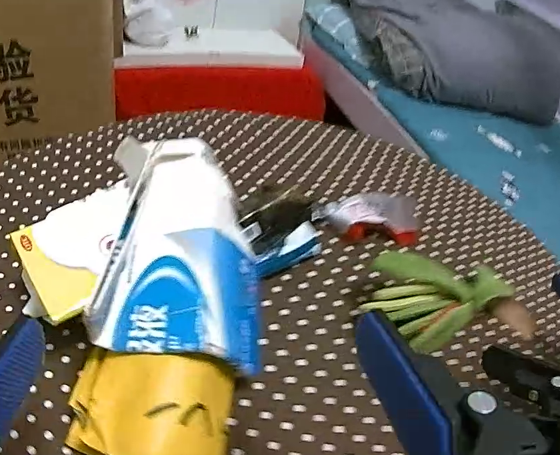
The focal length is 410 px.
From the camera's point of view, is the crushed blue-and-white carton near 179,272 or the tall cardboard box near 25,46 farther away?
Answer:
The tall cardboard box
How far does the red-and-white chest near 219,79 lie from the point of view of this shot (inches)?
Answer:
51.8 in
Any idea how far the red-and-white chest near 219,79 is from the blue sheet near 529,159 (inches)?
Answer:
42.7 in
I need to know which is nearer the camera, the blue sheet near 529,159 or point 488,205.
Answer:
Point 488,205
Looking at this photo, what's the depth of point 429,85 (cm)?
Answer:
119.0 cm
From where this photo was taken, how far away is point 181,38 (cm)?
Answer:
137.0 cm
